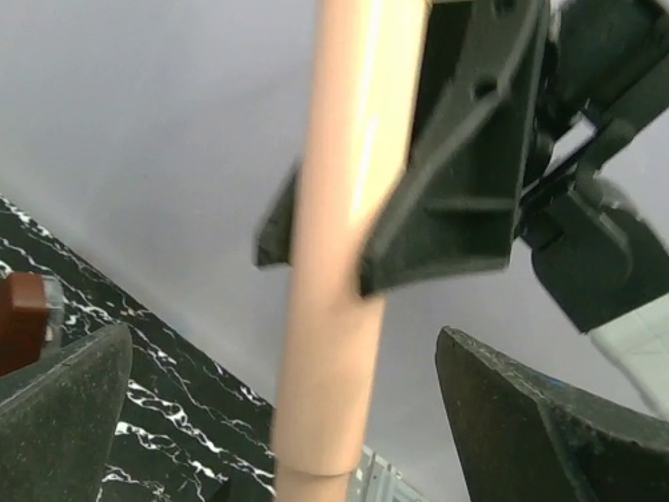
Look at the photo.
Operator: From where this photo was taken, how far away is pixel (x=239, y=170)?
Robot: 61.8 centimetres
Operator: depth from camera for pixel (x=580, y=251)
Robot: 27.8 centimetres
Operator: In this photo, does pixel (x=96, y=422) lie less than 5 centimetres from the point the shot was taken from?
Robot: no
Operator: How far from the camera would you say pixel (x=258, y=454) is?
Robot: 64.0 centimetres
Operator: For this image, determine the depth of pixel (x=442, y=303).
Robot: 64.1 centimetres
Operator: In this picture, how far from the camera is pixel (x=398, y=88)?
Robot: 16.0 centimetres
